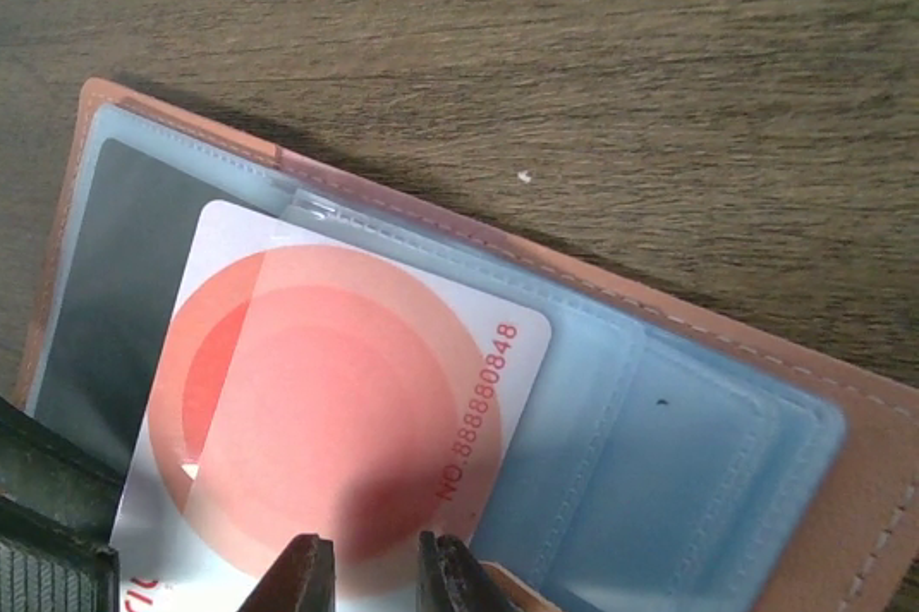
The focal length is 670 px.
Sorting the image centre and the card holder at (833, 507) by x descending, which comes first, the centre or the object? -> the object
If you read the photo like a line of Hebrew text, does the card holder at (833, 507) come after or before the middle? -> before
